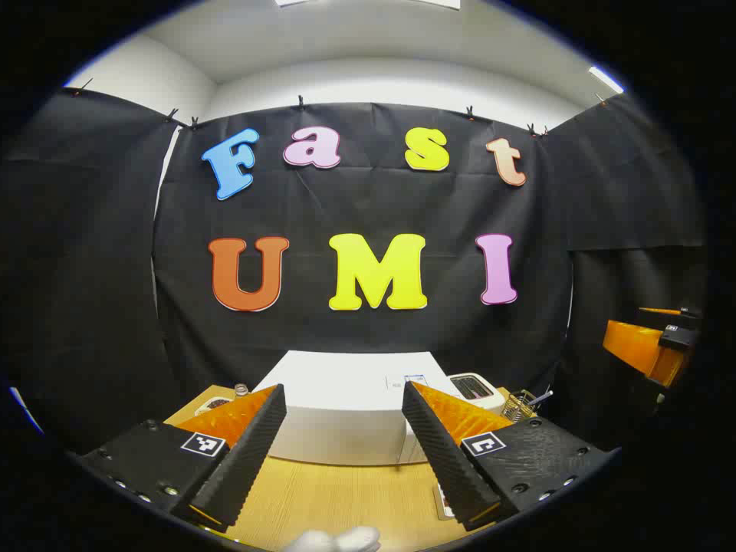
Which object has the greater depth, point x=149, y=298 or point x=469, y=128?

Point x=469, y=128, by depth.

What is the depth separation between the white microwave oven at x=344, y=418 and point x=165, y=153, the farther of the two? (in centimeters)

It's 29.4 cm farther away.

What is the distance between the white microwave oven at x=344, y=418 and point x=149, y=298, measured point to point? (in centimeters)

About 87.4 cm apart.

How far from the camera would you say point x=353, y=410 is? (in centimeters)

Somewhere near 36.1 cm.

